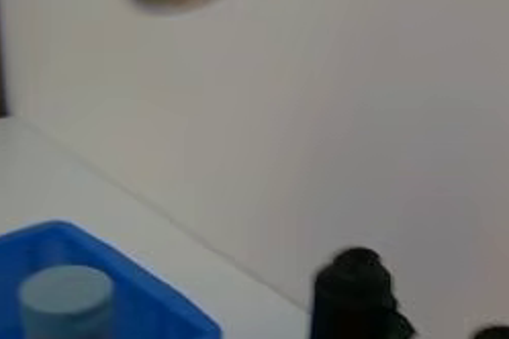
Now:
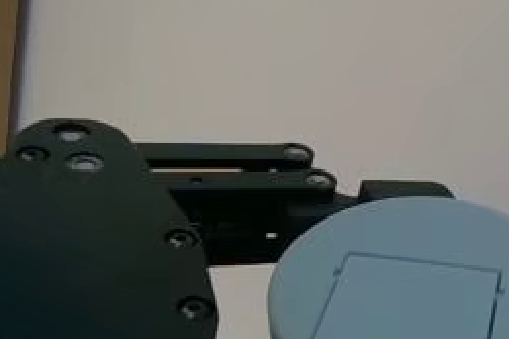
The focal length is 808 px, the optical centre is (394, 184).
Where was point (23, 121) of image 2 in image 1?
[5, 43]
